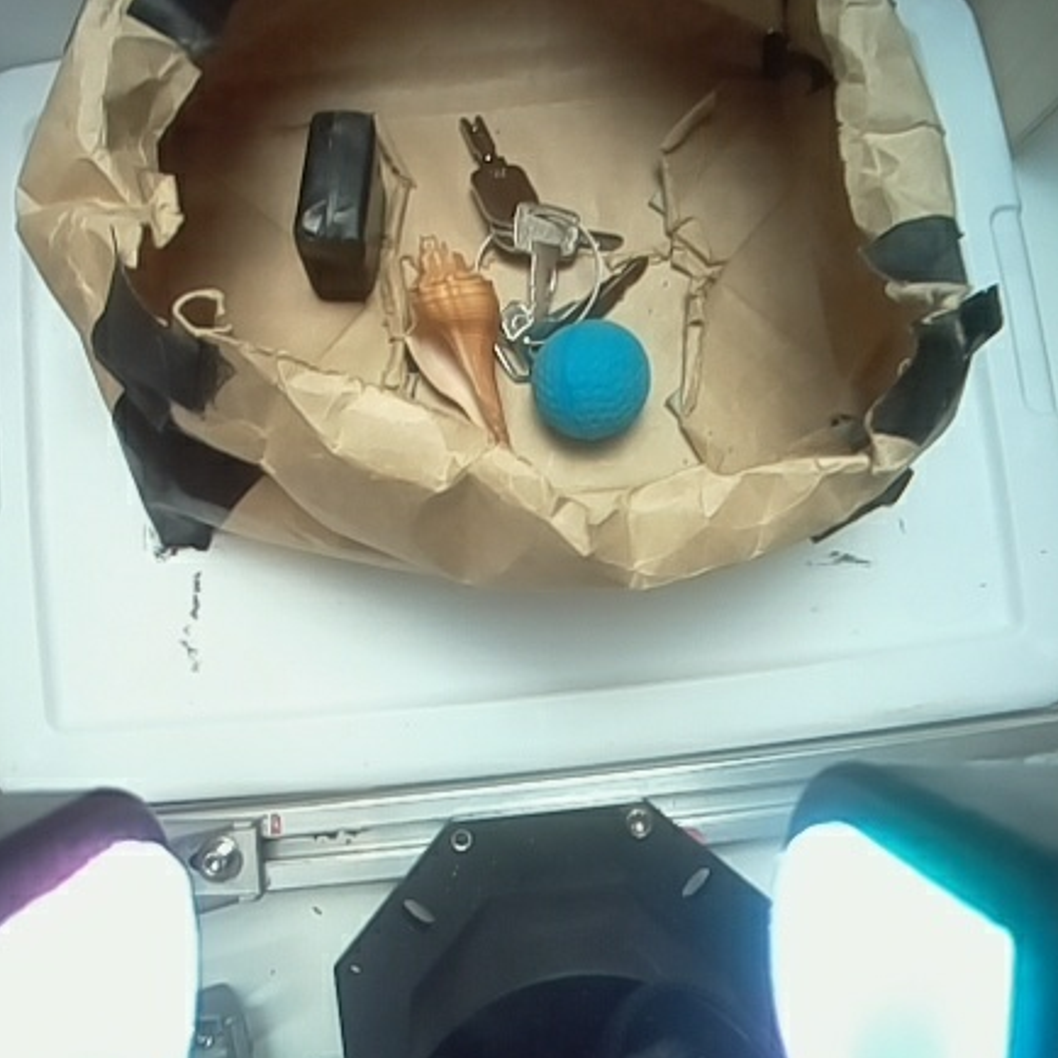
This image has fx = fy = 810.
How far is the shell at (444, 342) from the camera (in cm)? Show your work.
Actual size ≈ 3.1 cm
Opposite edges: (412, 345), (495, 339)
Size in the image = √((495 - 412)² + (345 - 339)²) = 83 px
Distance = focal length · actual size / size in the image = 810 · 3.1 / 83 = 30.3 cm
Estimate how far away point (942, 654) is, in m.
0.297
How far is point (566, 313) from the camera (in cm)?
30.2
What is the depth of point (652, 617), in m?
0.299
